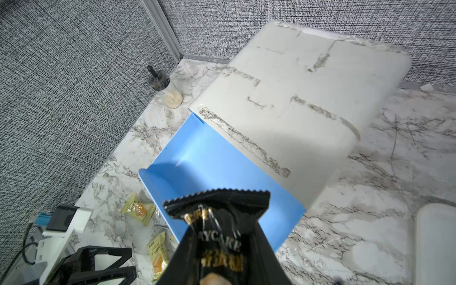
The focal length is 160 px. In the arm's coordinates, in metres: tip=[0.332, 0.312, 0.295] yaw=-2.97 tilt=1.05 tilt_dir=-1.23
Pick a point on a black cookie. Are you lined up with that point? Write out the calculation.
Black cookie: pixel (216, 209)
Going straight down, the gripper lands at: (222, 229)
Gap right in the image ≈ 0.004 m
Gap up in the image ≈ 0.006 m
Image right, in the arm's axes = (cos(yaw), sin(yaw)) = (cos(-2.97), sin(-2.97)) = (-0.985, -0.171)
Image up, in the arm's axes = (-sin(yaw), cos(yaw)) = (0.171, -0.985)
Move = gap right * image right + gap up * image up = 0.004 * (-0.985, -0.171) + 0.006 * (0.171, -0.985) = (-0.003, -0.007) m
New position = tip + move = (0.332, 0.312) + (-0.003, -0.007) = (0.329, 0.305) m
Length of the move = sqrt((-0.003)^2 + (-0.007)^2) = 0.008 m
Lined up (within 0.02 m)? 0.008 < 0.02, so yes
